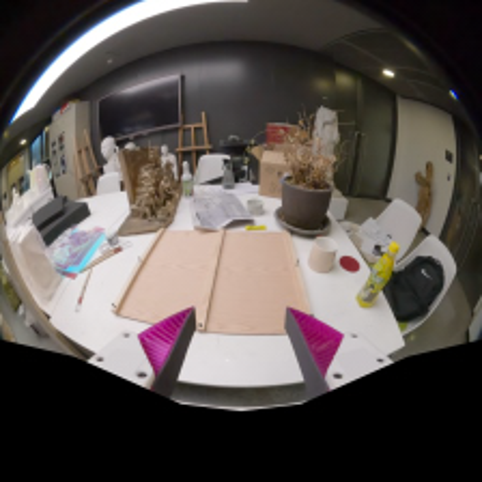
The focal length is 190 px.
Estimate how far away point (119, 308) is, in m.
0.45
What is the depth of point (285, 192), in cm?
75.7
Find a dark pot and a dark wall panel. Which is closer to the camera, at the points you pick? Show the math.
Dark pot: pixel (306, 205), depth ≈ 71.4 cm
Dark wall panel: pixel (233, 91), depth ≈ 203.7 cm
Depths: 71.4 < 203.7
Closer: dark pot
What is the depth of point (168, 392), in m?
0.07
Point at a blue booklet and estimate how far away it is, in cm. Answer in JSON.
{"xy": [82, 250], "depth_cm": 63.3}
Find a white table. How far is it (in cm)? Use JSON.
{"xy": [93, 319], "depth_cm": 40.6}
